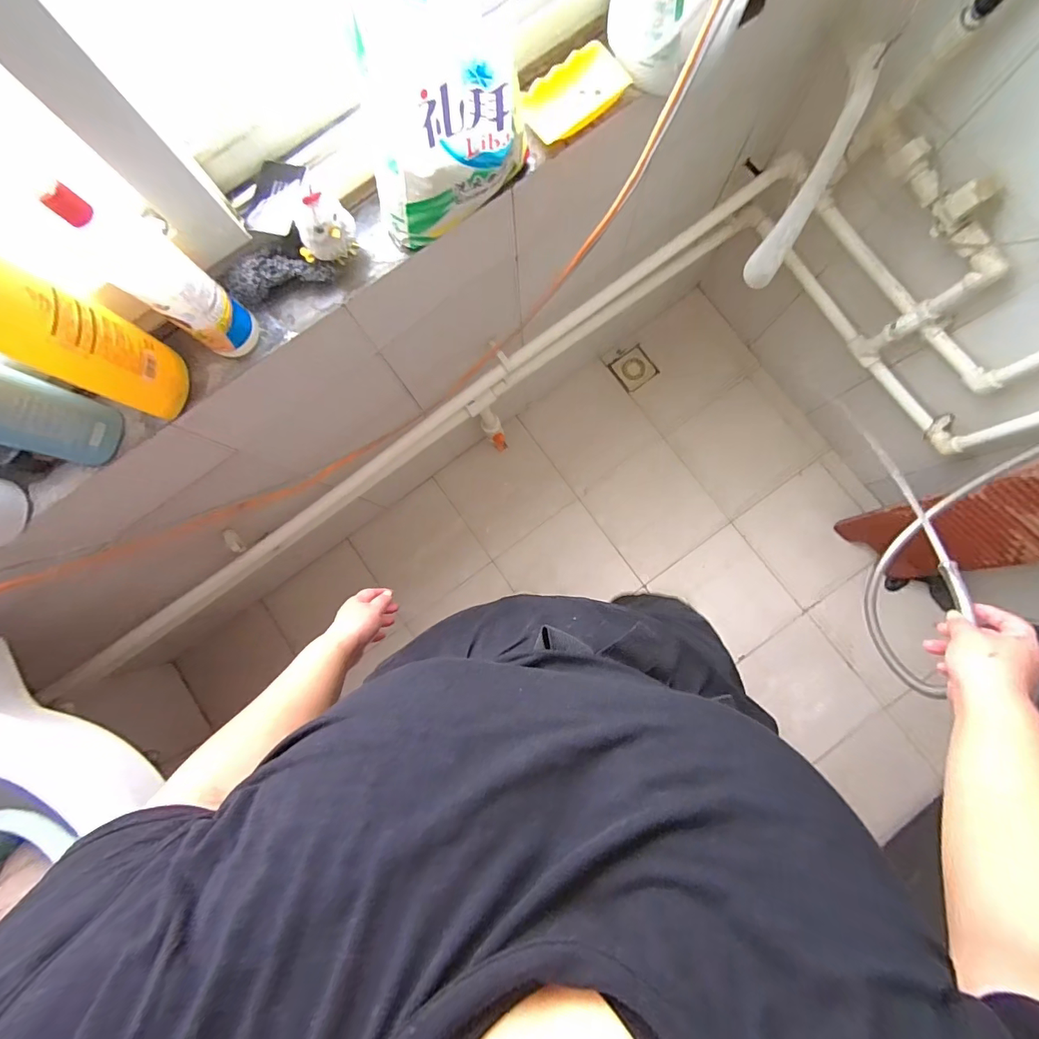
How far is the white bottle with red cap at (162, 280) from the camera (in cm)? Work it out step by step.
Edges: (53, 181), (245, 356)
Physical span ≈ 25.3 cm
Span in the image = √((245 − 53)² + (356 − 181)²) = 260 px
Focal length ≈ 450 px
Depth = focal length × physical span / span in the image = 450 × 25.3 / 260 = 43.8 cm
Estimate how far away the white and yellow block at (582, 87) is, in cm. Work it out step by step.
Edges: (527, 128), (616, 60)
Physical span ≈ 13.7 cm
Span in the image = √((616 − 527)² + (128 − 60)²) = 112 px
Depth = focal length × physical span / span in the image = 450 × 13.7 / 112 = 55.0 cm
